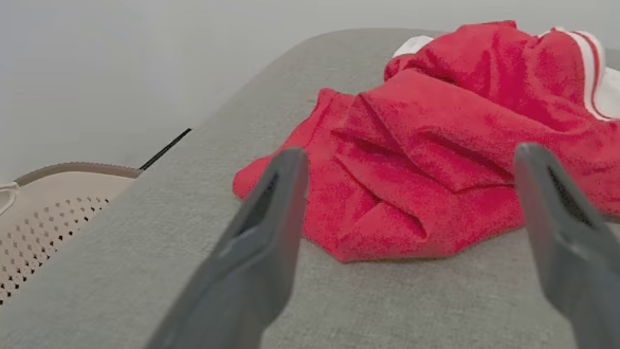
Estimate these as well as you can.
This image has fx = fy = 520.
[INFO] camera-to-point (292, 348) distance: 0.24 metres.
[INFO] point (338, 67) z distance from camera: 0.43 metres.
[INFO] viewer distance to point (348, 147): 0.31 metres.
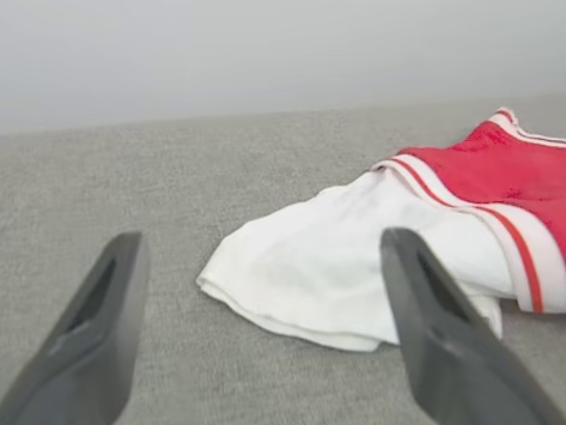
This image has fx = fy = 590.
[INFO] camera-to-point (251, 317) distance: 0.24 metres.
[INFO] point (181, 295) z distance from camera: 0.25 metres.
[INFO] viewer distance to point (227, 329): 0.24 metres.
